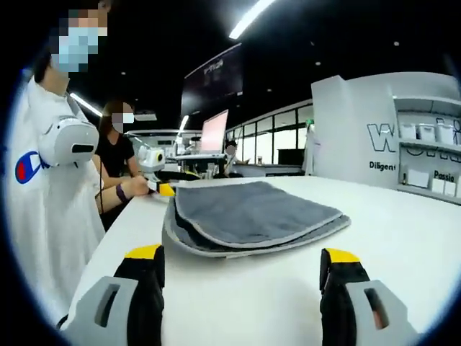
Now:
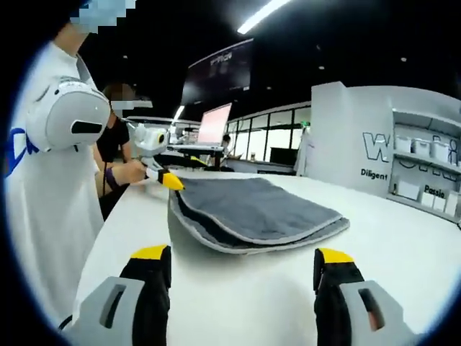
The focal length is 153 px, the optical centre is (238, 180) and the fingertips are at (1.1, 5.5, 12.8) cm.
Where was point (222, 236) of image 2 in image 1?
[200, 241]
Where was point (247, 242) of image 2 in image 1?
[224, 246]
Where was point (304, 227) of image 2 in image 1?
[295, 228]
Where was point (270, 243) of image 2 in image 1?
[249, 246]
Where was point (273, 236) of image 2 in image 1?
[255, 239]
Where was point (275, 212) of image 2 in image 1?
[267, 215]
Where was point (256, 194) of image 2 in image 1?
[252, 198]
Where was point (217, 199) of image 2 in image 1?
[211, 205]
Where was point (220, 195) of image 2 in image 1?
[213, 202]
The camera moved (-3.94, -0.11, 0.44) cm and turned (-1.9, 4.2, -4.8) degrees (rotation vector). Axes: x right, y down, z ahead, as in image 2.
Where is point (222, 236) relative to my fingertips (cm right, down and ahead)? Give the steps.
Same point in image 1: (200, 241)
Lens distortion: small
With the camera's turn undone = (200, 241) rotated by (1.9, -4.2, 4.8) degrees = (184, 233)
Parallax in x = 184 - 222 = -38 px
Pixels from centre = 184 - 238 = -54 px
Depth = (focal length * move right - pixels from centre * move ahead) / parallax = (153 * (-3.94) - (-54) * 0.44) / (-38) = (-602.82 - (-23.76)) / (-38) = -579.06 / (-38) = 15.2 cm
Right of the camera: about -1.7 cm
Down from the camera: about 5.8 cm
Offset = (right, down, depth) - fingertips = (-1.7, 5.8, 15.2) - (1.1, 5.5, 12.8) = (-2.8, 0.3, 2.4) cm
If I closed now, would that point be between the fingertips? no
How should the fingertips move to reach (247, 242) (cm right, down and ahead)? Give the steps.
Same point in image 1: (224, 246)
Lens distortion: small
With the camera's turn undone = (224, 246) rotated by (1.9, -4.2, 4.8) degrees = (208, 239)
Parallax in x = 208 - 247 = -39 px
Pixels from centre = 208 - 238 = -30 px
Depth = (focal length * move right - pixels from centre * move ahead) / parallax = (153 * (-3.94) - (-30) * 0.44) / (-39) = (-602.82 - (-13.2)) / (-39) = -589.62 / (-39) = 15.1 cm
Right of the camera: about 0.9 cm
Down from the camera: about 6.5 cm
Offset = (right, down, depth) - fingertips = (0.9, 6.5, 15.1) - (1.1, 5.5, 12.8) = (-0.2, 1.0, 2.3) cm
If I closed now, would that point be between the fingertips? no
